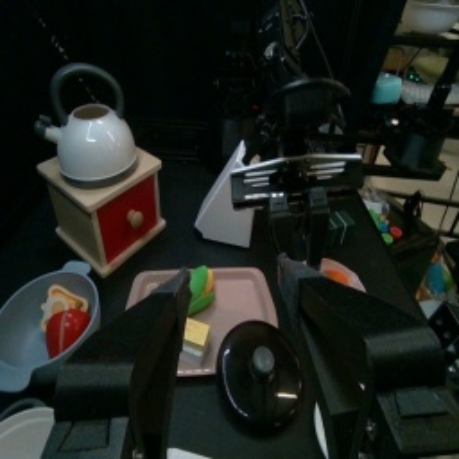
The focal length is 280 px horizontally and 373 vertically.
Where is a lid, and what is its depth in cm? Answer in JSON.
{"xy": [259, 373], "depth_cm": 33.8}
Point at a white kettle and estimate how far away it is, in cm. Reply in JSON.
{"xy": [95, 147], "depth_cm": 41.2}
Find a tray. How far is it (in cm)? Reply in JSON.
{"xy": [241, 294], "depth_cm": 45.4}
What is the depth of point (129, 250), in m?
0.488
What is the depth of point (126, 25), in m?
0.740
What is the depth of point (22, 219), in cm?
55.4
